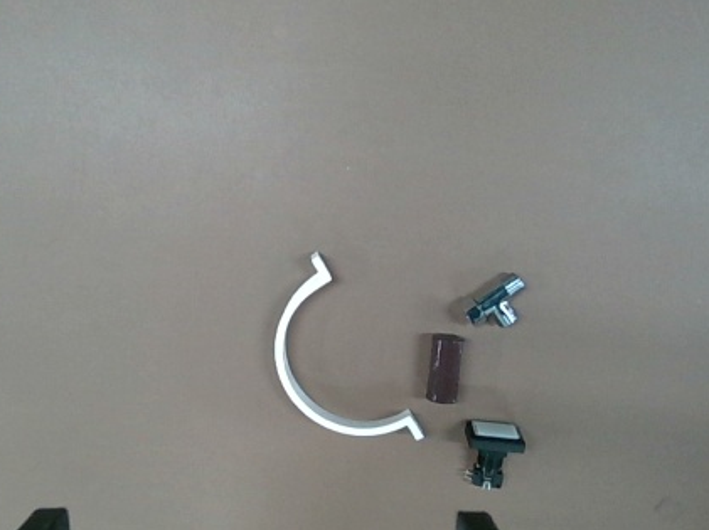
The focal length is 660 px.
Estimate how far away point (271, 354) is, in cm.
63.3
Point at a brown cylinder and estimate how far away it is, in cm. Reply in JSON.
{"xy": [445, 349], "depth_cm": 59.4}
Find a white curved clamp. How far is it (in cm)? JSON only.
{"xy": [389, 424], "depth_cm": 61.2}
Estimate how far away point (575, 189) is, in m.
0.584
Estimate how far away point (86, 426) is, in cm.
66.1
